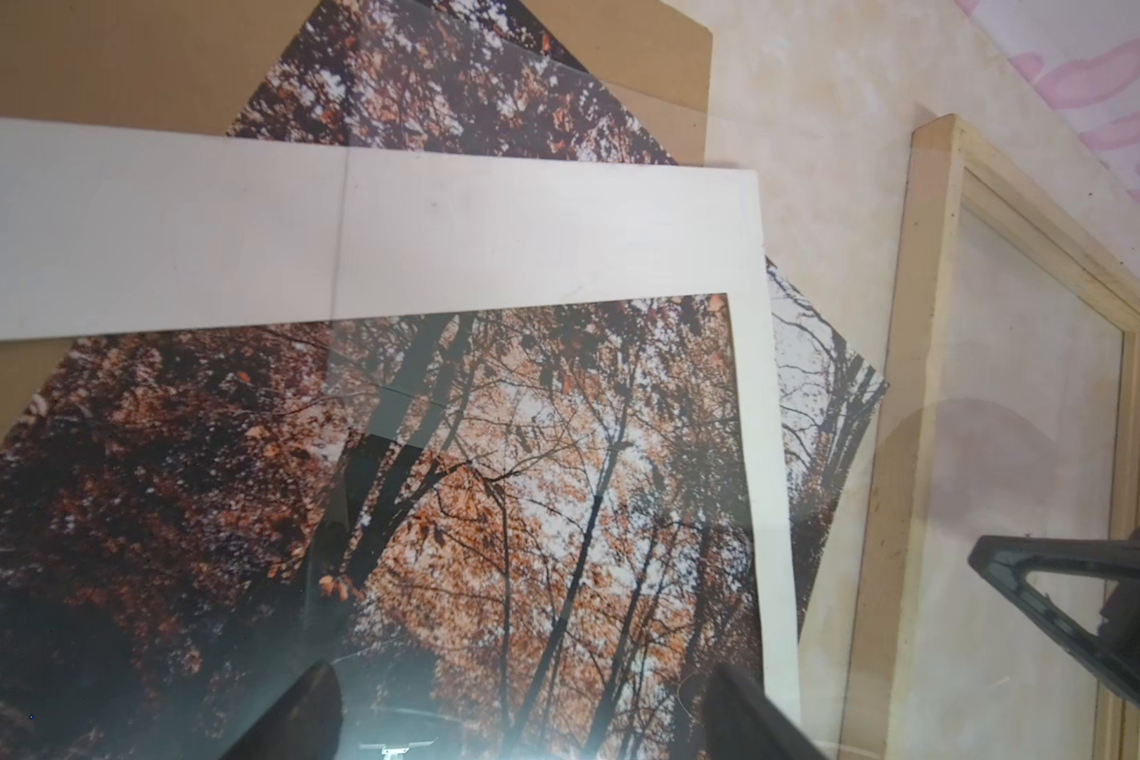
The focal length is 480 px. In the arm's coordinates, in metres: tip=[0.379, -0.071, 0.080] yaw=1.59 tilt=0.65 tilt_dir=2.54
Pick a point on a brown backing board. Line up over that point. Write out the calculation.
Brown backing board: at (43, 57)
Spot straight below the gripper: (427, 595)
Offset right in the picture ≈ -0.101 m
Offset up in the picture ≈ 0.140 m
Picture right, in the arm's axes = (cos(yaw), sin(yaw)) = (cos(1.59), sin(1.59)) = (-0.019, 1.000)
Picture up, in the arm's axes = (-sin(yaw), cos(yaw)) = (-1.000, -0.019)
Move = offset right × picture right + offset up × picture up = -0.101 × (-0.019, 1.000) + 0.140 × (-1.000, -0.019) = (-0.138, -0.104) m
New position = tip + move = (0.379, -0.071) + (-0.138, -0.104) = (0.241, -0.175) m
Length of the move = √((-0.138)² + (-0.104)²) = 0.173 m
Lined up to begin with (within 0.02 m)? 0.173 ≥ 0.02, so no
